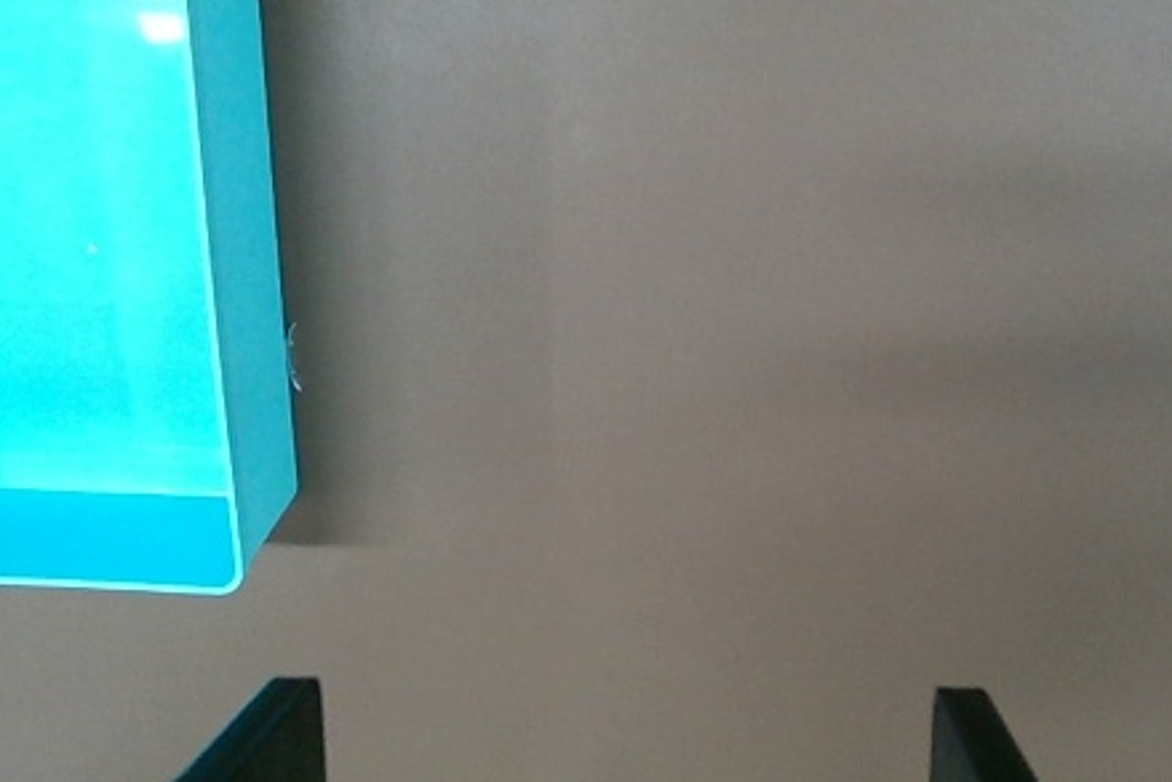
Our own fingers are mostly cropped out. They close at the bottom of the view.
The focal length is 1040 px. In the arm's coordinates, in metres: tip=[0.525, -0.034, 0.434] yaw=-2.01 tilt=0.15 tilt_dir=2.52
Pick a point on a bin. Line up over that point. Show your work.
Bin: at (238, 345)
Spot straight below the gripper: (696, 288)
Gap right in the picture ≈ -0.234 m
Gap up in the picture ≈ -0.014 m
Picture right, in the arm's axes = (cos(yaw), sin(yaw)) = (cos(-2.01), sin(-2.01)) = (-0.425, -0.905)
Picture up, in the arm's axes = (-sin(yaw), cos(yaw)) = (0.905, -0.425)
Move = gap right × picture right + gap up × picture up = -0.234 × (-0.425, -0.905) + (-0.014) × (0.905, -0.425) = (0.087, 0.218) m
Goal = tip + move = (0.525, -0.034) + (0.087, 0.218) = (0.612, 0.184) m
Distance to move = √(0.087² + 0.218²) = 0.235 m
Lined up before moving (within 0.02 m)? 0.235 ≥ 0.02, so no
